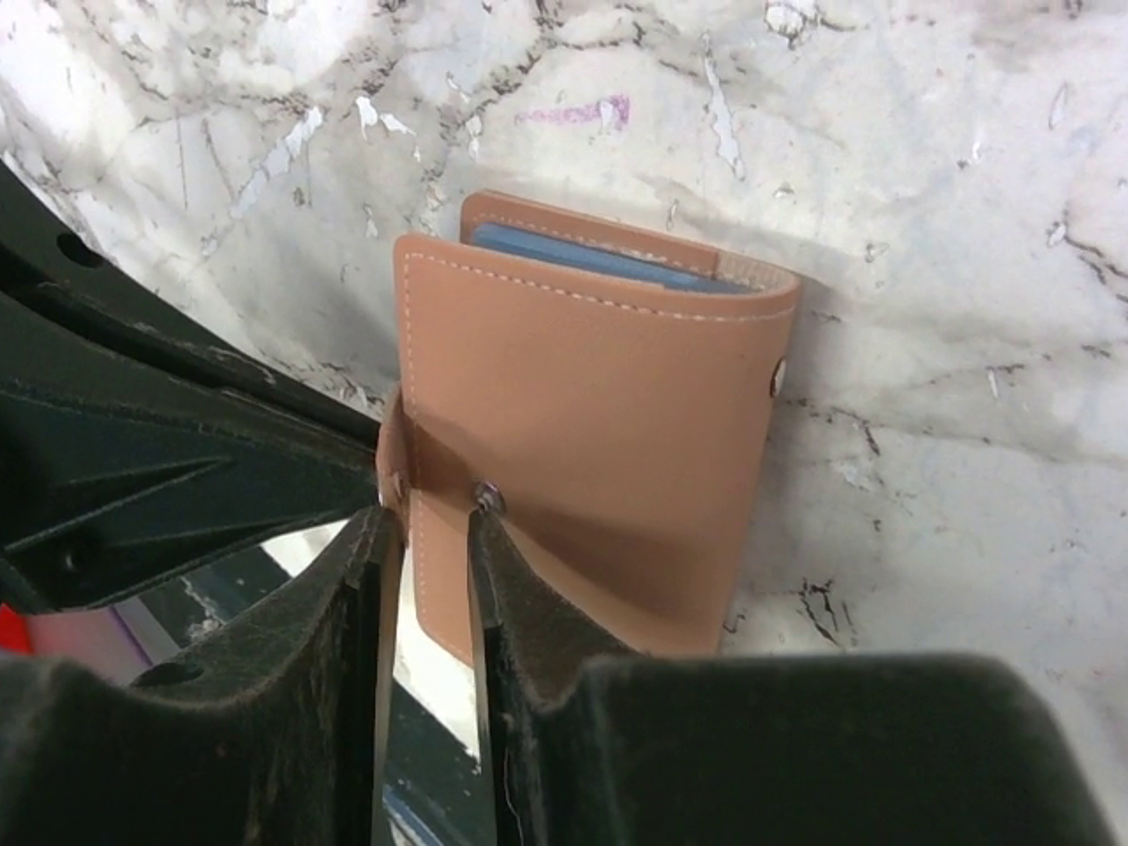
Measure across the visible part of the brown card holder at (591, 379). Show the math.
Actual span ≈ 7.3 cm
Opposite edges: (390, 407), (753, 488)
Apparent span = √((753 − 390)² + (488 − 407)²) = 372 px
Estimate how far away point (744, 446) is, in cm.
12.7
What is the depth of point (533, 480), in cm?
14.9
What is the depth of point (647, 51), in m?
0.13
